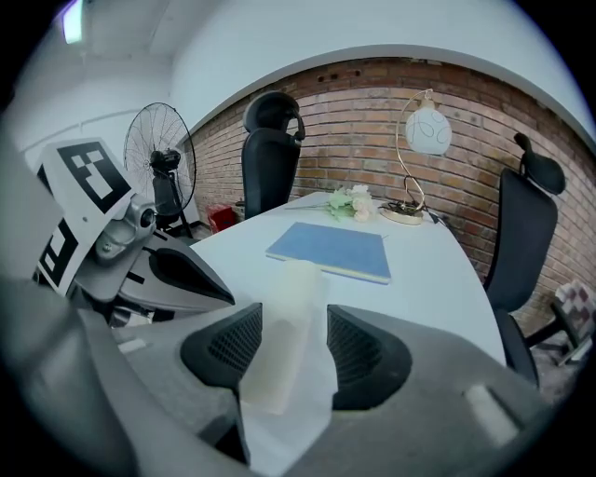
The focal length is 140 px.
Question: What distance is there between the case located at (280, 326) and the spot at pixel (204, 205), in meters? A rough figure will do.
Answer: 2.28

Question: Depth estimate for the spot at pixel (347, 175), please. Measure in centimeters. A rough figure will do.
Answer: 66

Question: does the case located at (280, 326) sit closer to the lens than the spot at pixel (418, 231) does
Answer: Yes.

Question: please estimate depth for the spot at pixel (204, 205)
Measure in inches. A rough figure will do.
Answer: 74

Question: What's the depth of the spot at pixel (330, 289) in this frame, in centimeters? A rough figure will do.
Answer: 18

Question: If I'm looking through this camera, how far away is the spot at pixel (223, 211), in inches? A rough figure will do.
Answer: 50

